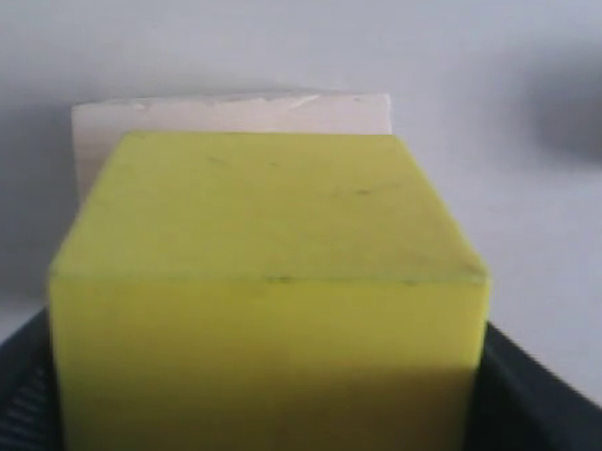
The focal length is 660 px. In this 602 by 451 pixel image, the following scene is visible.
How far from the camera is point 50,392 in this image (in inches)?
3.70

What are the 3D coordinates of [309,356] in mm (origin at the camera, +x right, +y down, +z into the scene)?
(1, 17, 89)

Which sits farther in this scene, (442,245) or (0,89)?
(0,89)

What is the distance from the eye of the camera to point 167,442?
93mm

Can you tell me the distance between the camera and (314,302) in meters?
0.085

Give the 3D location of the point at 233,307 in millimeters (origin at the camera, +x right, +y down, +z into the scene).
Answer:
(-9, 10, 84)

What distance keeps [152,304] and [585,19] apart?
23.0 centimetres

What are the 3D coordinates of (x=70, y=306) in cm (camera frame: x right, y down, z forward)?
(-2.9, 1.0, 8.3)

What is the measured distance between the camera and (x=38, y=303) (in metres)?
0.241

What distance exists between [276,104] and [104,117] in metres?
0.043

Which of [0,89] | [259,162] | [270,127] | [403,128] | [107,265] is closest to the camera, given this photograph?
[107,265]

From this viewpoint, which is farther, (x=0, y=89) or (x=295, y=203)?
(x=0, y=89)

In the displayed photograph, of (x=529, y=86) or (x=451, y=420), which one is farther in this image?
(x=529, y=86)

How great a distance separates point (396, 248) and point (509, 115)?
0.185m

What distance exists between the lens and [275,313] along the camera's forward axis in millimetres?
85

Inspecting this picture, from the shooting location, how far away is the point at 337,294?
0.278ft

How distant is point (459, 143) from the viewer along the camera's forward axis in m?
0.256

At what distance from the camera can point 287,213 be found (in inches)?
3.90

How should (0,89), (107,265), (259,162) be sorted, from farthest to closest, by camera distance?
1. (0,89)
2. (259,162)
3. (107,265)

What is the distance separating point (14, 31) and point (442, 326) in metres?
0.194

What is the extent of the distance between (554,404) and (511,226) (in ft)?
0.616

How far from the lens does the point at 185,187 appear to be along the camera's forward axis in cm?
10.5

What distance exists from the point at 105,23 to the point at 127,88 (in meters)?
0.024
